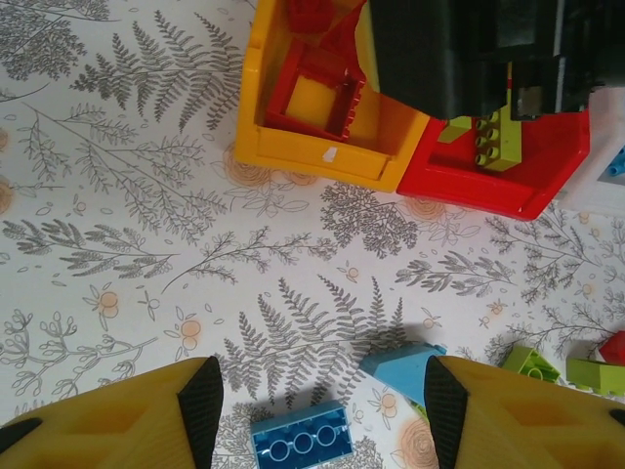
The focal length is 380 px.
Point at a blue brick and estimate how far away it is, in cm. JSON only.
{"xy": [309, 437], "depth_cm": 25.0}
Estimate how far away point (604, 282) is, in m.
0.345
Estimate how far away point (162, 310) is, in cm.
26.3
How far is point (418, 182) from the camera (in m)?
0.277
